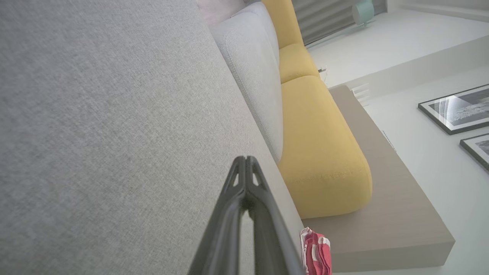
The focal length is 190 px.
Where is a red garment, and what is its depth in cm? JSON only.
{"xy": [316, 252], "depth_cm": 48.3}
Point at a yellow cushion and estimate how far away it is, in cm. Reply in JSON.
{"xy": [323, 165], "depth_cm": 77.2}
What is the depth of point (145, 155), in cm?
15.2
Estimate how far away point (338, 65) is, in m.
2.14
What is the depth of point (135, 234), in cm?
13.2
